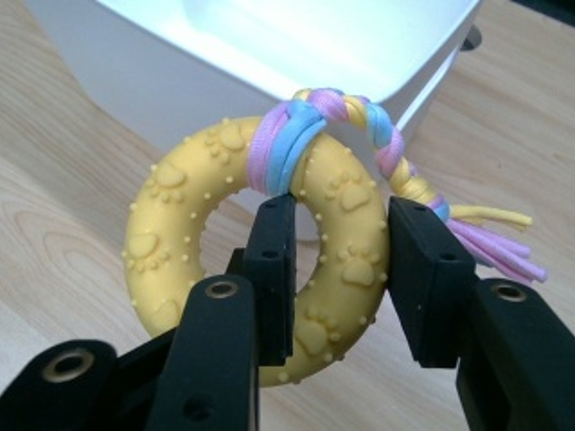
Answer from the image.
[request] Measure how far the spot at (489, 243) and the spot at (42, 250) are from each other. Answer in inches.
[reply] The distance is about 11.0 in.
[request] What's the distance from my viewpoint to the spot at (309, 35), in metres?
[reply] 0.338 m, roughly.
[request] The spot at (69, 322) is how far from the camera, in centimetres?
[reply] 25.5 cm or so.
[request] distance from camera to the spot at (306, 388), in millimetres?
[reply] The depth is 236 mm.
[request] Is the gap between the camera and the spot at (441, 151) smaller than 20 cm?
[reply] no
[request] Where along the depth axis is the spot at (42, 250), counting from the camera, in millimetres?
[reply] That's 277 mm.
